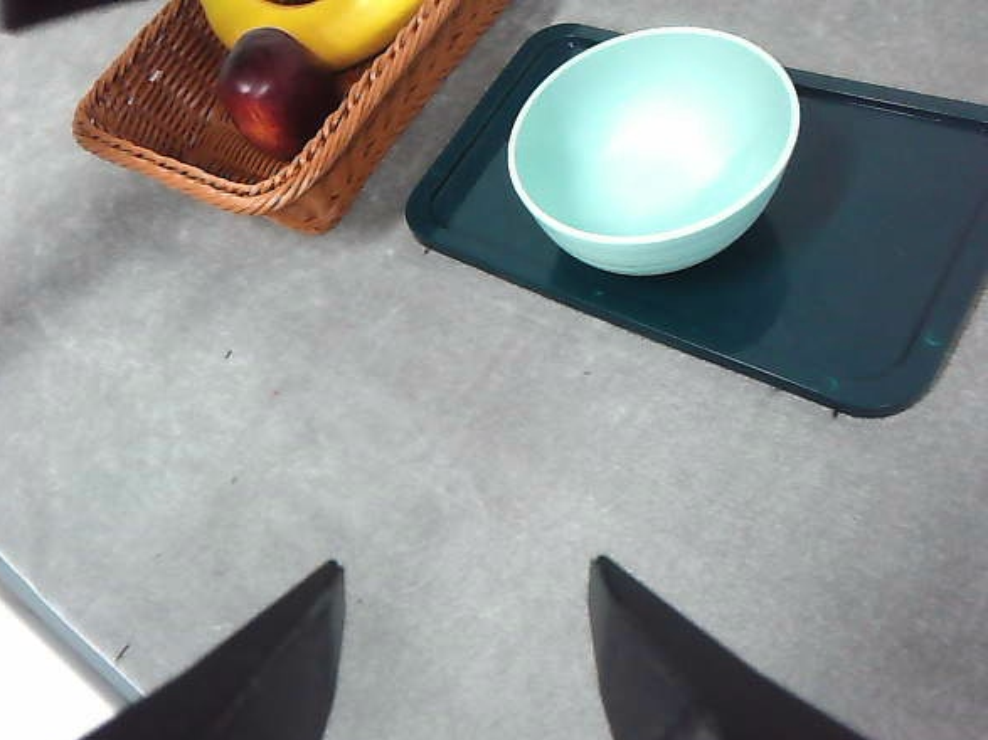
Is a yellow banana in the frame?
Yes.

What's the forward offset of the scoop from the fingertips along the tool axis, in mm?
The camera can't see the scoop from here.

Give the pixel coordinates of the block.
No block in view, so I can't say.

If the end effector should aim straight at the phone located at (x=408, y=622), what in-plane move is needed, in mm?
I can't see the phone here.

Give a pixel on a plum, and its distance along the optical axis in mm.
(x=273, y=93), 406 millimeters

